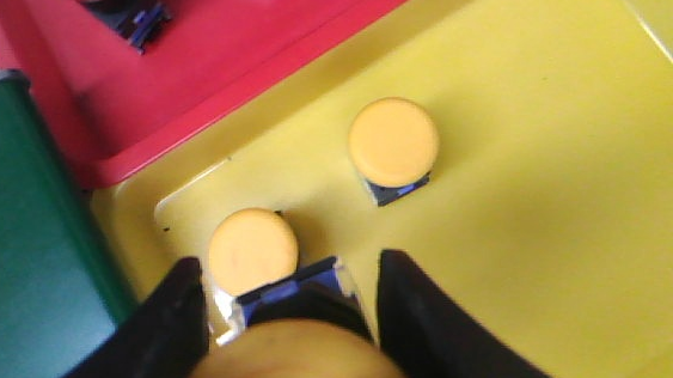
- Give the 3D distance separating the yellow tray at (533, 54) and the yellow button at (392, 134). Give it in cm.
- Roughly 12.8 centimeters in a straight line.
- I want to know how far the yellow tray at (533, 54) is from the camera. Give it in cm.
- Approximately 32.6 centimeters.
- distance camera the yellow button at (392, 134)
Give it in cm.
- About 24.8 centimeters from the camera.
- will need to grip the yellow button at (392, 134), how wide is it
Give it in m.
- Something like 0.037 meters.
